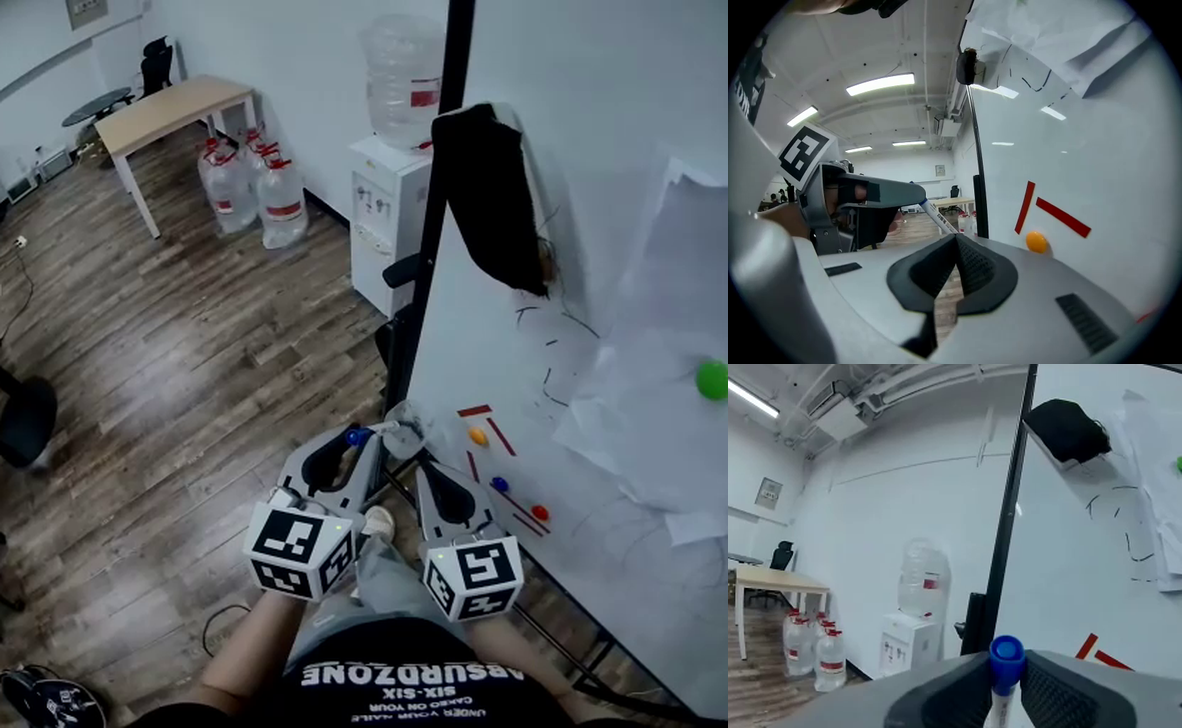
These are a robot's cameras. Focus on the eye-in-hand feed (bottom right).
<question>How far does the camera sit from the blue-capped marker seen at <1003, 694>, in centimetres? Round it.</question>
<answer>10 centimetres</answer>
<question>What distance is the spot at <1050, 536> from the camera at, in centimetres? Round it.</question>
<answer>22 centimetres</answer>
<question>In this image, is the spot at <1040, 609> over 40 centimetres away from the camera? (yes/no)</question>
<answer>no</answer>
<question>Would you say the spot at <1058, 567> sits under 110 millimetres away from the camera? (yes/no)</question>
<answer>no</answer>
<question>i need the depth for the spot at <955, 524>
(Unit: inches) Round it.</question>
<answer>54 inches</answer>
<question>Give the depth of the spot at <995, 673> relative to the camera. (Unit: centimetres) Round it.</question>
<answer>9 centimetres</answer>
